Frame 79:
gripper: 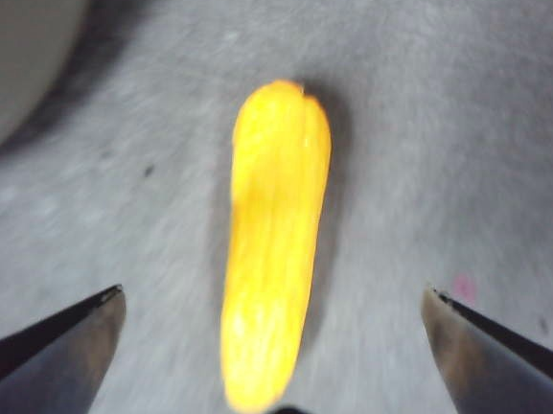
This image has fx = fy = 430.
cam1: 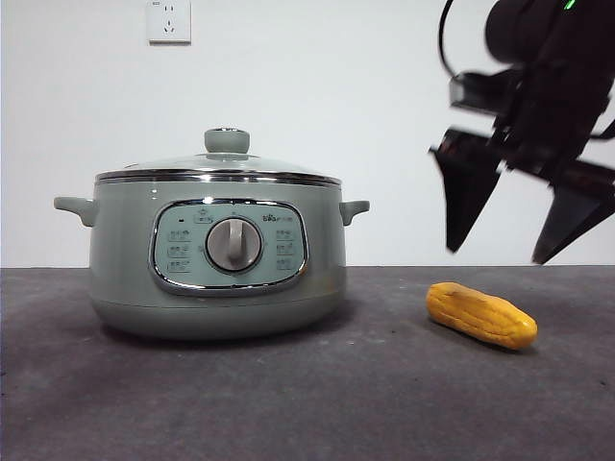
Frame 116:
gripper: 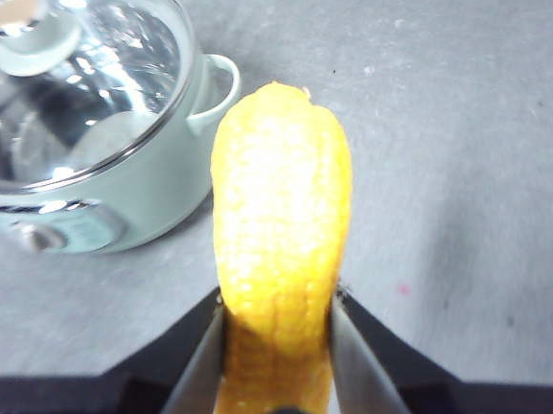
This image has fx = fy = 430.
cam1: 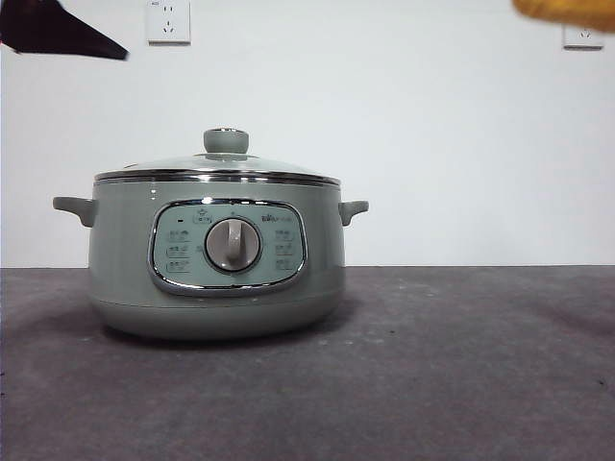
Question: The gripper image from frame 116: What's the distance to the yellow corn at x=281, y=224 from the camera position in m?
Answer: Roughly 0.107 m.

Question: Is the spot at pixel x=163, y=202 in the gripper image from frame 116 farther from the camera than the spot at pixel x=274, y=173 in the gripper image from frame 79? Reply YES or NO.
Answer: YES.

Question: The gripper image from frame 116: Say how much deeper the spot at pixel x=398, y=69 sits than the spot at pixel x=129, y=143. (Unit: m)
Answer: Roughly 0.177 m.

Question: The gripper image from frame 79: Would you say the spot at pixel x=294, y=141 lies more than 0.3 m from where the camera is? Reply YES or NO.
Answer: NO.

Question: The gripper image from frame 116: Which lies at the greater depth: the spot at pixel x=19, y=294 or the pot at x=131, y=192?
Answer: The spot at pixel x=19, y=294.

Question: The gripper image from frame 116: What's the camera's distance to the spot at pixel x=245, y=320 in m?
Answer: Roughly 0.111 m.

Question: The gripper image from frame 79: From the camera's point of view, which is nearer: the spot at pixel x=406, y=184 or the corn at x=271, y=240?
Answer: The corn at x=271, y=240.

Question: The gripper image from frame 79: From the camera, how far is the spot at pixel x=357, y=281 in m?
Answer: Roughly 0.203 m.

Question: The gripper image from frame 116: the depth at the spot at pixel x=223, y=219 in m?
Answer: Roughly 0.109 m.

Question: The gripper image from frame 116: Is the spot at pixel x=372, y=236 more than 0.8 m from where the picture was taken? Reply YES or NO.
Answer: NO.

